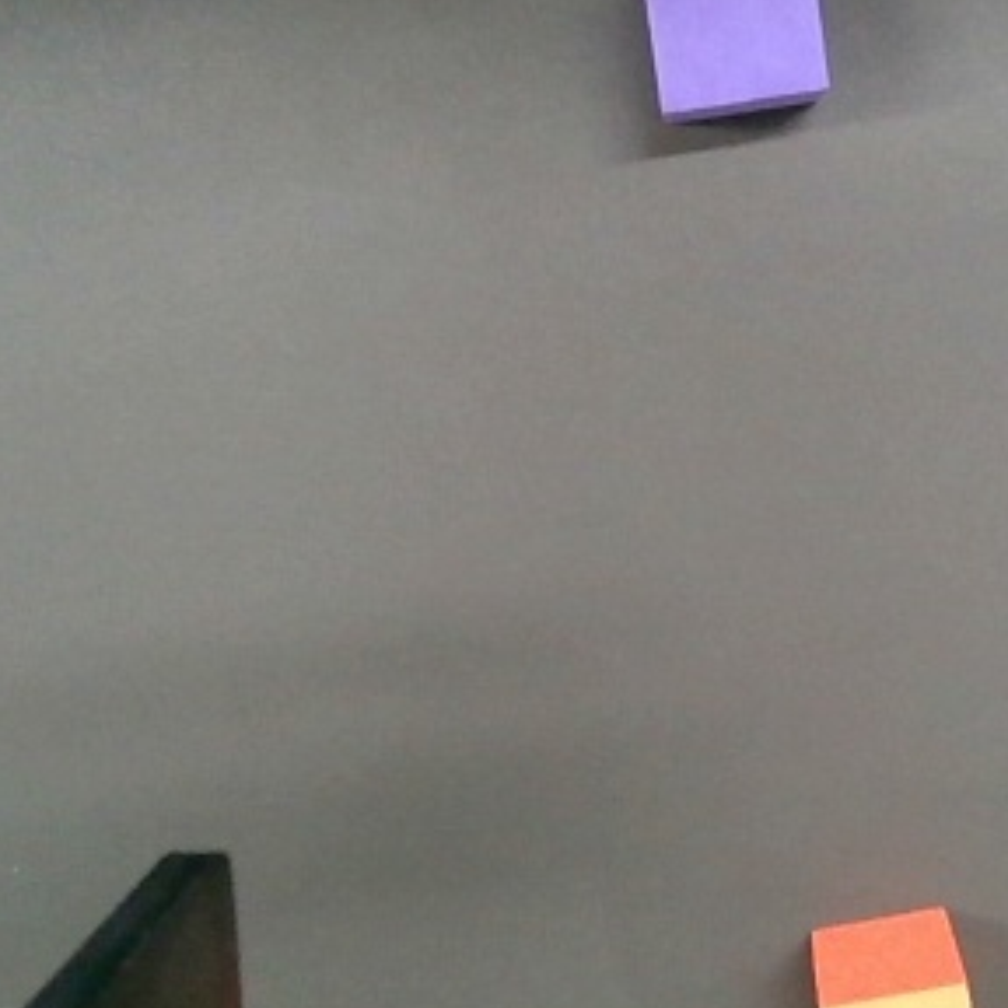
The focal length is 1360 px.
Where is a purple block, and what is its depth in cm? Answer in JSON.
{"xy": [736, 33], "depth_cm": 48.1}
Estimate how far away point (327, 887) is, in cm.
60.2
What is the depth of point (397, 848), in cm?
59.9
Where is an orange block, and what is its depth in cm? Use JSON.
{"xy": [890, 974], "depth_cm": 55.7}
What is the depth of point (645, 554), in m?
0.57
